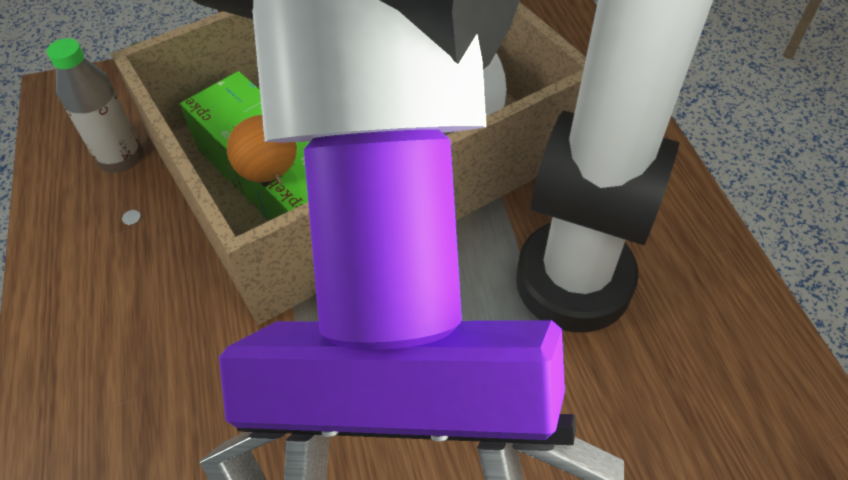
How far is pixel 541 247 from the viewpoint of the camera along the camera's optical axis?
68.4 cm

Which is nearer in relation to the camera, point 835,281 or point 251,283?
point 251,283

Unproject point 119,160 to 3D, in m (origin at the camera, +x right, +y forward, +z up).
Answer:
(-0.335, 0.784, 0.087)

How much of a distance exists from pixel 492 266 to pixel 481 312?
0.055 meters

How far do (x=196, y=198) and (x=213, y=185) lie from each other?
167 millimetres

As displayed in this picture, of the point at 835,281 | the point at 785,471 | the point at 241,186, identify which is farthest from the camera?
the point at 835,281

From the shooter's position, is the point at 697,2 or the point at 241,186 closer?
the point at 697,2

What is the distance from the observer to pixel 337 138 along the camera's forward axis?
0.196 meters

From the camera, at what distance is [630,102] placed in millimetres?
461

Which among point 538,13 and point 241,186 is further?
point 538,13

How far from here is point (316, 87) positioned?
0.598 feet

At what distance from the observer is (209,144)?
75.5cm

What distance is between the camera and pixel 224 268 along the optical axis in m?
0.719

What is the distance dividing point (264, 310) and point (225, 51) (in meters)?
0.311

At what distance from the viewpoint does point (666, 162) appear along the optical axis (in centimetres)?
52.5

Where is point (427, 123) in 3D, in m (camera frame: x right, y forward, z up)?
(0.001, 0.185, 0.030)

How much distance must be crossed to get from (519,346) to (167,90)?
696 millimetres

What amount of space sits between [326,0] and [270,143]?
0.476 meters

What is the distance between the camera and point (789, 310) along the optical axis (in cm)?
68.0

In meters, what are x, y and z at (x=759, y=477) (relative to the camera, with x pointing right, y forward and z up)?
(0.277, 0.588, -0.196)

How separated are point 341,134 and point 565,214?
1.274ft

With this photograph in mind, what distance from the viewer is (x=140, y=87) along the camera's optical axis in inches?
27.63

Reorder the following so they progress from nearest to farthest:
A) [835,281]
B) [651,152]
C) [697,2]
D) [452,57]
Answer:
[452,57] < [697,2] < [651,152] < [835,281]
